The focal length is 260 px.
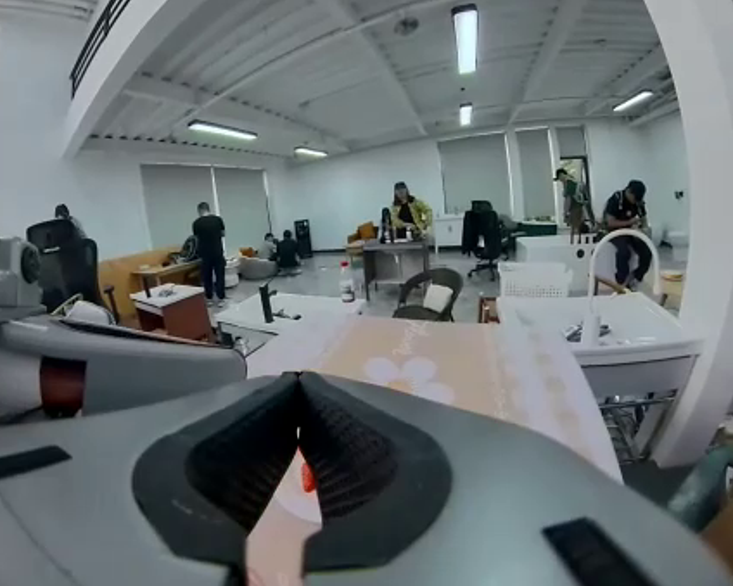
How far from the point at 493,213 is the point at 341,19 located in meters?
3.015

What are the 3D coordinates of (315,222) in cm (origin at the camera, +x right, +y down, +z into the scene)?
(-103.3, -147.1, 522.1)

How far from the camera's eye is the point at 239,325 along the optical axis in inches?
45.93

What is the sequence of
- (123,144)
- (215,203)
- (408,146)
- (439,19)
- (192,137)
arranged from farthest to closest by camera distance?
(408,146), (215,203), (192,137), (123,144), (439,19)

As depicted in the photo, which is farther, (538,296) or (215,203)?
(215,203)

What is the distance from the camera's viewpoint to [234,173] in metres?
4.395

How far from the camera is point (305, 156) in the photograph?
4.806 meters

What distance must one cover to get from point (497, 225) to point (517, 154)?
8.508ft

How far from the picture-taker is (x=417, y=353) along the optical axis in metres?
0.536

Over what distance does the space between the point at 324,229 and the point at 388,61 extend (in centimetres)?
343.8

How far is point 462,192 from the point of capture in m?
5.216

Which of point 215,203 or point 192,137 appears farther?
point 215,203

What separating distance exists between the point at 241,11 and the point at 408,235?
9.695 ft

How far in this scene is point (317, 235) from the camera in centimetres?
531.9

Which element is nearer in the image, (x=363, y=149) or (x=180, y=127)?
(x=180, y=127)

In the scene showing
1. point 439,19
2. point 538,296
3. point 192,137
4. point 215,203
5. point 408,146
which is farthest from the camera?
point 408,146

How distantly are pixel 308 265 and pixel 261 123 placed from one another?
292.4 cm

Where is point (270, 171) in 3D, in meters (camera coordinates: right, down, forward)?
(-1.922, -2.500, 4.736)

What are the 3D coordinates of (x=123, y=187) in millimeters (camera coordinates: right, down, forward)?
(-3726, -1542, 2692)

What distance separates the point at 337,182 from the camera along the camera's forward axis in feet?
16.449

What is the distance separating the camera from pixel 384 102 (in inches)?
137.62

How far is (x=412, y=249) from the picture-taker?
3.416m

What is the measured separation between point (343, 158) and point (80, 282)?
4.952 m
